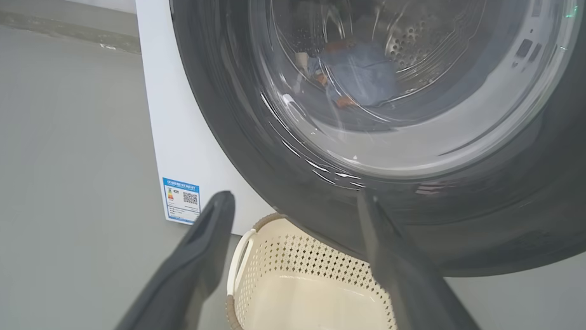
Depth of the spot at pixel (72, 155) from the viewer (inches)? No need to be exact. I'd say 29 inches.
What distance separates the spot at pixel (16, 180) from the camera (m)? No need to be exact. Estimated at 0.66 meters.
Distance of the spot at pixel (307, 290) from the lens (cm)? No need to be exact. Close to 58 centimeters.
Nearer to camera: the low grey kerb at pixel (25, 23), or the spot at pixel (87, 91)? That would be the spot at pixel (87, 91).
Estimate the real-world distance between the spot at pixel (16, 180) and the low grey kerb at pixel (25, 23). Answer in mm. Straight line: 792 millimeters.
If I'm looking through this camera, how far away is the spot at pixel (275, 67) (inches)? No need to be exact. 16 inches or so.
